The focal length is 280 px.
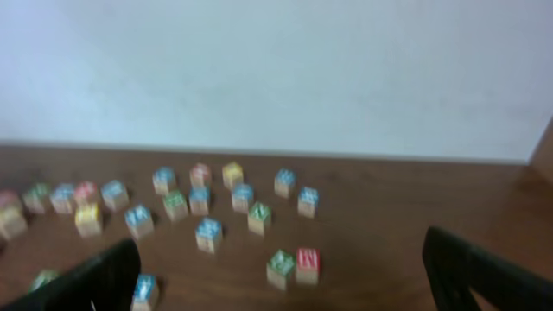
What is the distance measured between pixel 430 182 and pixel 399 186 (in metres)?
0.073

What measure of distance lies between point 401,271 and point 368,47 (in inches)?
15.32

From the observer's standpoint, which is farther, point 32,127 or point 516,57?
point 32,127

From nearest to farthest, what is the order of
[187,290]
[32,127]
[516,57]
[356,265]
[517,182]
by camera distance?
[187,290]
[356,265]
[516,57]
[517,182]
[32,127]

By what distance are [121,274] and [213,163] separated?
21.23 inches

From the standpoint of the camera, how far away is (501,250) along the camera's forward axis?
1.459 feet

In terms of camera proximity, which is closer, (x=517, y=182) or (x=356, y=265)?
(x=356, y=265)

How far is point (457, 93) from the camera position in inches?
22.31

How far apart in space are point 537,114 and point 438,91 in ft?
0.756

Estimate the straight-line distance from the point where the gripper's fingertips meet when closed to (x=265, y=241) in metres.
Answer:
0.368

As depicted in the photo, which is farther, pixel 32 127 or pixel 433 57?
pixel 32 127

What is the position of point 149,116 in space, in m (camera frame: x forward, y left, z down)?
(0.619, 0.276, -0.084)

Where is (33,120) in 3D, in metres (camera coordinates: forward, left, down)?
(0.641, 0.556, -0.078)

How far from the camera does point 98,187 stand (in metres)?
0.543

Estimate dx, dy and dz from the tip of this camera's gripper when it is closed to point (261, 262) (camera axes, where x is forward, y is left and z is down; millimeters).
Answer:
(323, 18, 127)

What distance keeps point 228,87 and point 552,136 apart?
692 mm

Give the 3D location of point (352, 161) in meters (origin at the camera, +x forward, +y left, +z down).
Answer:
(0.633, -0.179, 0.016)

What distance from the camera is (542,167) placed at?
0.613 metres

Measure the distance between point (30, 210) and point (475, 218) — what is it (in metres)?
0.792

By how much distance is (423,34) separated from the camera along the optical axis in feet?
1.673

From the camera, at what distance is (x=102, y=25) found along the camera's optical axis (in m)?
0.521

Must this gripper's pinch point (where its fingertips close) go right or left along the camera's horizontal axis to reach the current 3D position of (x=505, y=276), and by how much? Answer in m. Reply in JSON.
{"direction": "right", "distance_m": 0.052}

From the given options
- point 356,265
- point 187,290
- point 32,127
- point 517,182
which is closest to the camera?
point 187,290

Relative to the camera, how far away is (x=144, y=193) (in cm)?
53.2

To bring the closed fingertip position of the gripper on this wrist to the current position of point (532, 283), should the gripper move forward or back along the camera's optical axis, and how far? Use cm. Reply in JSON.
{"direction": "back", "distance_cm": 3.7}

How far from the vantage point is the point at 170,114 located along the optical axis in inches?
24.15

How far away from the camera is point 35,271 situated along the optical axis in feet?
1.295
